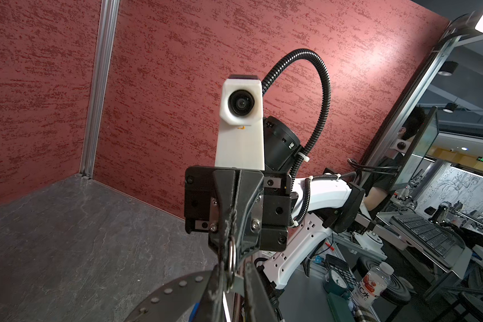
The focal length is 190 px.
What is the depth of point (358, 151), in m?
0.701
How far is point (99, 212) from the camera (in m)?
0.644
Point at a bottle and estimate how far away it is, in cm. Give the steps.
Pixel: (373, 284)
Endpoints: (356, 303), (389, 265)
Span in pixels = √((389 - 356)² + (303 - 265)²) = 50 px
True span ≈ 18.0 cm
Distance = focal length × true span / span in pixels = 190 × 18.0 / 50 = 68.4 cm
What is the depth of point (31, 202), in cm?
57.4
